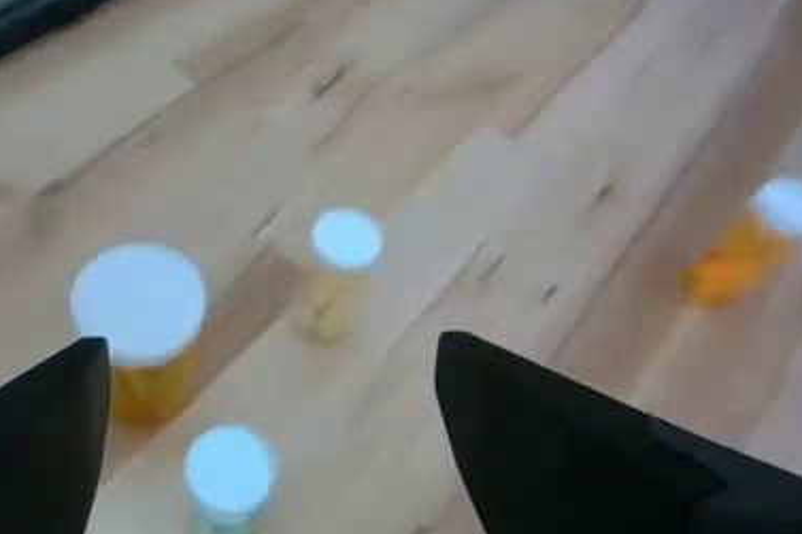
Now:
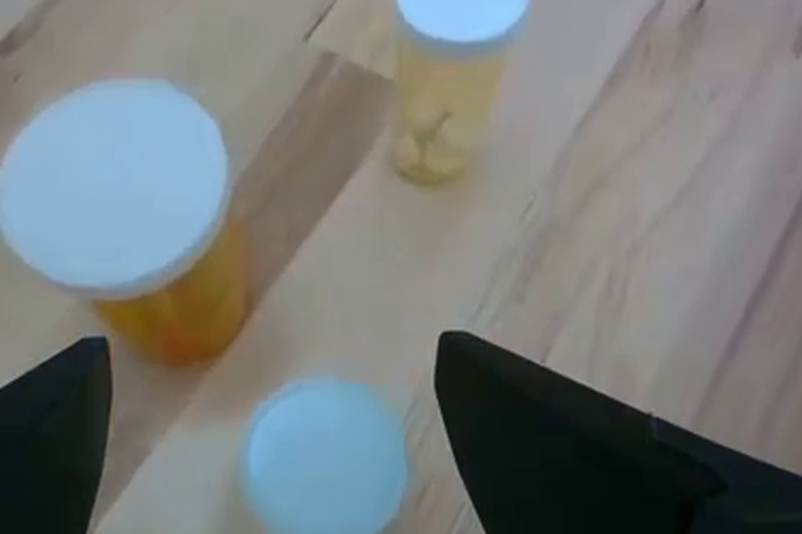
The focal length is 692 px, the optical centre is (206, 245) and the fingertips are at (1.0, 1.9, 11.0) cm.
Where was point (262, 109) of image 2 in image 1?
[221, 272]
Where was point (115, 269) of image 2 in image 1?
[129, 348]
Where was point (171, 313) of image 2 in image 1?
[148, 386]
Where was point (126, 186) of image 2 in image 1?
[146, 306]
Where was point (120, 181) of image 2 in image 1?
[143, 303]
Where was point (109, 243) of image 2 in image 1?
[130, 336]
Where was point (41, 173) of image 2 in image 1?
[99, 289]
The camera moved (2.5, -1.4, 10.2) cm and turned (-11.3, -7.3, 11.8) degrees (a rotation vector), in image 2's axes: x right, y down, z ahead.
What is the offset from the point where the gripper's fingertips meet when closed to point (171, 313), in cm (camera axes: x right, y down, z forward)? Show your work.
Match in image 1: (148, 386)
Lens distortion: small
Corrected for the turn = (148, 386) rotated by (11.3, 7.3, -11.8) degrees = (252, 248)
Shift in x = 252 - 171 = 81 px
Pixels from centre = 252 - 206 = 46 px
Depth = (focal length * move right - pixels from centre * move ahead) / shift = (692 * 2.5 - 46 * 10.2) / 81 = (1730 - 469.2) / 81 = 1260.8 / 81 = 15.6 cm
Right of the camera = (x - centre x) * depth / focal length = (171 - 206) * 15.6 / 692 = -0.8 cm
Down from the camera = (y - centre y) * depth / focal length = (313 - 245) * 15.6 / 692 = 1.5 cm
From the fingertips = (right, down, depth) - fingertips = (-0.8, 1.5, 15.6) - (1.0, 1.9, 11.0) = (-1.8, -0.4, 4.6) cm
Between the fingers? no
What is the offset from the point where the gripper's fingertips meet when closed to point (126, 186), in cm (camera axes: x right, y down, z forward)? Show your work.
Match in image 1: (146, 306)
Lens distortion: small
Corrected for the turn = (146, 306) rotated by (11.3, 7.3, -11.8) degrees = (234, 172)
Shift in x = 234 - 126 = 108 px
Pixels from centre = 234 - 206 = 28 px
Depth = (focal length * move right - pixels from centre * move ahead) / shift = (692 * 2.5 - 28 * 10.2) / 108 = (1730 - 285.6) / 108 = 1444.4 / 108 = 13.4 cm
Right of the camera = (x - centre x) * depth / focal length = (126 - 206) * 13.4 / 692 = -1.5 cm
Down from the camera = (y - centre y) * depth / focal length = (186 - 245) * 13.4 / 692 = -1.1 cm
From the fingertips = (right, down, depth) - fingertips = (-1.5, -1.1, 13.4) - (1.0, 1.9, 11.0) = (-2.5, -3.0, 2.4) cm
Between the fingers? no
